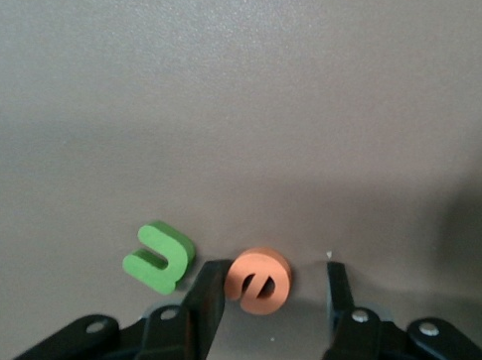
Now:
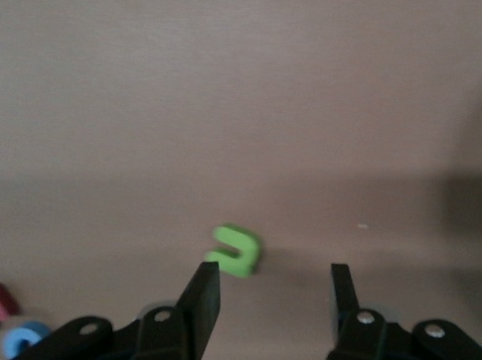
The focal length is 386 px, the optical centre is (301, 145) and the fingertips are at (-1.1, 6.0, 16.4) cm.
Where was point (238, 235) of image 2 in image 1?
[167, 239]
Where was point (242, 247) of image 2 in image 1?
[169, 255]
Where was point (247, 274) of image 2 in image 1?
[170, 289]
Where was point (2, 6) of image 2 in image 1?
out of view
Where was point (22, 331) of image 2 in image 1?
out of view
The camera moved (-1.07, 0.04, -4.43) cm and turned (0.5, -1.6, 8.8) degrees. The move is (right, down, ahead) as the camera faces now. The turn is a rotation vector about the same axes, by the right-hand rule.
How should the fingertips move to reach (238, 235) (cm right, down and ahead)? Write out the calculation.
Match in image 1: (167, 239)
Lens distortion: small
With the camera's turn undone = (167, 239) rotated by (-0.5, 1.6, -8.8) degrees = (195, 260)
Disparity in x = 195 − 238 = -43 px
Pixels from centre = 195 − 301 = -106 px
Depth = (focal length × move right − pixels from centre × move ahead) ÷ disparity = (386 × (-1.07) − (-106) × (-4.43)) ÷ (-43) = (-413.02 − 469.58) ÷ (-43) = -882.6 ÷ (-43) = 20.5 cm
Right of the camera = (x − centre x) × depth ÷ focal length = (238 − 301) × 20.5 ÷ 386 = -3.3 cm
Down from the camera = (y − centre y) × depth ÷ focal length = (235 − 145) × 20.5 ÷ 386 = 4.8 cm
From the fingertips = (right, down, depth) − fingertips = (-3.3, 4.8, 20.5) − (-1.1, 6.0, 16.4) = (-2.2, -1.2, 4.1) cm
Is that point where the fingertips would close? no
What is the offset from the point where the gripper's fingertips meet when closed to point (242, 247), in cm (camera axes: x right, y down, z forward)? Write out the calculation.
Match in image 1: (169, 255)
Lens distortion: small
With the camera's turn undone = (169, 255) rotated by (-0.5, 1.6, -8.8) degrees = (199, 276)
Disparity in x = 199 − 242 = -43 px
Pixels from centre = 199 − 301 = -102 px
Depth = (focal length × move right − pixels from centre × move ahead) ÷ disparity = (386 × (-1.07) − (-102) × (-4.43)) ÷ (-43) = (-413.02 − 451.86) ÷ (-43) = -864.88 ÷ (-43) = 20.1 cm
Right of the camera = (x − centre x) × depth ÷ focal length = (242 − 301) × 20.1 ÷ 386 = -3.1 cm
Down from the camera = (y − centre y) × depth ÷ focal length = (247 − 145) × 20.1 ÷ 386 = 5.3 cm
From the fingertips = (right, down, depth) − fingertips = (-3.1, 5.3, 20.1) − (-1.1, 6.0, 16.4) = (-2.0, -0.7, 3.7) cm
Is that point where the fingertips would close? no
